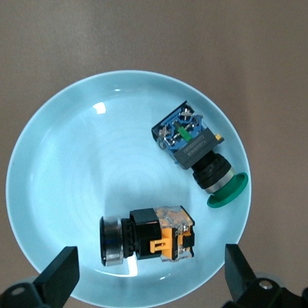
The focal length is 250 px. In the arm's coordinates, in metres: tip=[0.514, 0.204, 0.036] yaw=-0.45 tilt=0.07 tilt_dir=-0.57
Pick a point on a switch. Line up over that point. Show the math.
Switch: at (153, 234)
Where the gripper would land: (153, 246)
Gap right in the image ≈ 0.001 m
Gap up in the image ≈ 0.008 m
Image right, in the arm's axes = (cos(yaw), sin(yaw)) = (cos(-0.45), sin(-0.45)) = (0.900, -0.435)
Image up, in the arm's axes = (-sin(yaw), cos(yaw)) = (0.435, 0.900)
Move = gap right · image right + gap up · image up = 0.001 · (0.900, -0.435) + 0.008 · (0.435, 0.900) = (0.004, 0.007) m
Goal = tip + move = (0.514, 0.204) + (0.004, 0.007) = (0.518, 0.211) m
Distance to move = √(0.004² + 0.007²) = 0.008 m
Lined up before the move (within 0.02 m)? 0.008 < 0.02, so yes
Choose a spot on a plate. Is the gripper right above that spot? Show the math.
Plate: at (38, 148)
Where the gripper would land: (153, 246)
Gap right in the image ≈ -0.085 m
Gap up in the image ≈ 0.068 m
Image right, in the arm's axes = (cos(yaw), sin(yaw)) = (cos(-0.45), sin(-0.45)) = (0.900, -0.435)
Image up, in the arm's axes = (-sin(yaw), cos(yaw)) = (0.435, 0.900)
Move = gap right · image right + gap up · image up = -0.085 · (0.900, -0.435) + 0.068 · (0.435, 0.900) = (-0.047, 0.098) m
Goal = tip + move = (0.514, 0.204) + (-0.047, 0.098) = (0.467, 0.302) m
Distance to move = √((-0.047)² + 0.098²) = 0.109 m
Lined up (within 0.02 m)? 0.109 ≥ 0.02, so no
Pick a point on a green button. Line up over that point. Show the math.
Green button: at (188, 144)
Where the gripper would land: (153, 246)
Gap right in the image ≈ 0.028 m
Gap up in the image ≈ 0.069 m
Image right, in the arm's axes = (cos(yaw), sin(yaw)) = (cos(-0.45), sin(-0.45)) = (0.900, -0.435)
Image up, in the arm's axes = (-sin(yaw), cos(yaw)) = (0.435, 0.900)
Move = gap right · image right + gap up · image up = 0.028 · (0.900, -0.435) + 0.069 · (0.435, 0.900) = (0.055, 0.050) m
Goal = tip + move = (0.514, 0.204) + (0.055, 0.050) = (0.569, 0.254) m
Distance to move = √(0.055² + 0.050²) = 0.074 m
Lined up before the move (within 0.02 m)? 0.074 ≥ 0.02, so no
